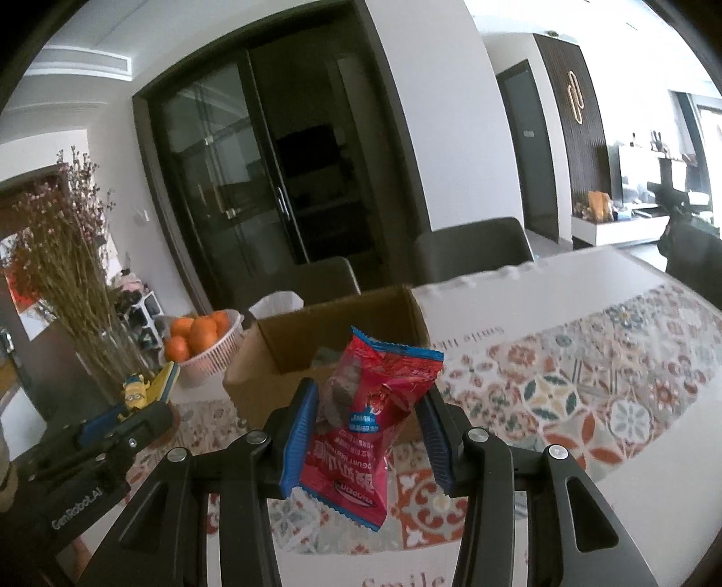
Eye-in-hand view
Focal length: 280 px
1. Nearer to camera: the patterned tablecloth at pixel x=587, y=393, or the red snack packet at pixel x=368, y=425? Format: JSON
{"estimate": "red snack packet"}
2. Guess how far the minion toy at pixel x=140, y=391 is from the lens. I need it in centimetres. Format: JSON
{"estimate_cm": 12.5}
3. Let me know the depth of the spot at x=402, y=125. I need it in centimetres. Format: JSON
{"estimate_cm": 118.8}
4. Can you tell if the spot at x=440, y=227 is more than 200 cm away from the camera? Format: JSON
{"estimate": false}
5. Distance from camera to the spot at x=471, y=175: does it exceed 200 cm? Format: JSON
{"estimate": false}
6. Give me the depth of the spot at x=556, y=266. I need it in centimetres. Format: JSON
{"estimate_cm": 62.6}
